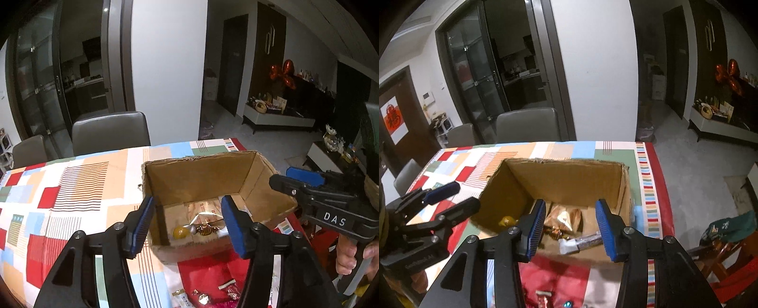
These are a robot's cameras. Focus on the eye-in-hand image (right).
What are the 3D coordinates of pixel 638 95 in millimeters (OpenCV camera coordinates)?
(566, -562, 1039)

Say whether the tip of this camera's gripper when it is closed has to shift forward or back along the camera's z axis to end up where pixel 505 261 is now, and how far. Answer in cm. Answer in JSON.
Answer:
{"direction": "back", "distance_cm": 7.7}

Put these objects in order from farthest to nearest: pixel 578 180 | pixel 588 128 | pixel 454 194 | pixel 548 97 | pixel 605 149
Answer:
pixel 548 97
pixel 588 128
pixel 605 149
pixel 578 180
pixel 454 194

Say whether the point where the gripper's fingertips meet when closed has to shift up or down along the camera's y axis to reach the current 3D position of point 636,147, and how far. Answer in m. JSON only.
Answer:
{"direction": "up", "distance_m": 0.090}

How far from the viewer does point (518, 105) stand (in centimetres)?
314.1

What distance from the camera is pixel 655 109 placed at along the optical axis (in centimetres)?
232.2

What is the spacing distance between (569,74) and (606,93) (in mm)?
350

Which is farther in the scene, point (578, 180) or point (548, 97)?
point (548, 97)

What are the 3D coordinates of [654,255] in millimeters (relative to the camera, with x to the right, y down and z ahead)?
(48, 53, 61)

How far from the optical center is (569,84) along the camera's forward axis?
1107 millimetres

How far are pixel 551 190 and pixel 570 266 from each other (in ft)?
0.553

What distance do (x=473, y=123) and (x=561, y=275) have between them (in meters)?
2.143

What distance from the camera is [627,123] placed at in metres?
1.245

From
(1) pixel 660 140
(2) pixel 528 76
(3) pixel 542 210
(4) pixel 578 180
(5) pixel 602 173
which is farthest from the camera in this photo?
(2) pixel 528 76

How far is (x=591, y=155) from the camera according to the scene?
0.479 metres

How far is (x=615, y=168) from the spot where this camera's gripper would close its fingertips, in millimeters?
120

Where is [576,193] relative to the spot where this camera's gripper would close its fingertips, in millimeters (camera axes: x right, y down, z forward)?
(11, 27, 169)

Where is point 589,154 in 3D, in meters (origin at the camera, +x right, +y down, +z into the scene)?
(0.065, -0.029, 0.487)

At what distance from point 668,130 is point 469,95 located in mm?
2806

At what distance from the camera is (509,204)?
0.290 m

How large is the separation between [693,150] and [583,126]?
1.471 meters

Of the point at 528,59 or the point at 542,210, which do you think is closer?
the point at 542,210

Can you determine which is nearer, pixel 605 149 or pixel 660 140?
pixel 605 149

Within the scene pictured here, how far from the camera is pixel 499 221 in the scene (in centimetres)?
25.6

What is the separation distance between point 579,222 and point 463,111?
6.990ft

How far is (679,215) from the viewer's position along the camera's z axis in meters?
0.892

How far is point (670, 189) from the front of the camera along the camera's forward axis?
1095 mm
